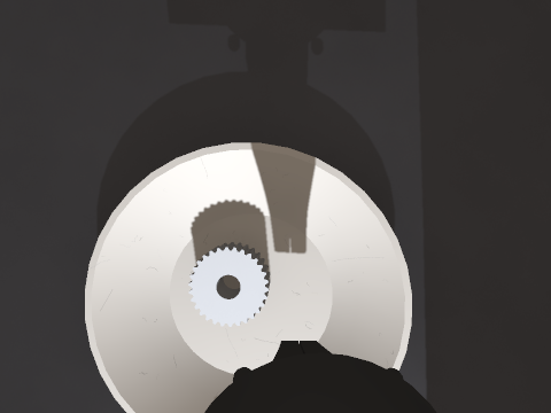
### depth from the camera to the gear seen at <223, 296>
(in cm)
16.8 cm

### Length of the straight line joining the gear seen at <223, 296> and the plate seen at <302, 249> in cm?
4.4 cm

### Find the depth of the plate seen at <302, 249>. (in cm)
18.3 cm

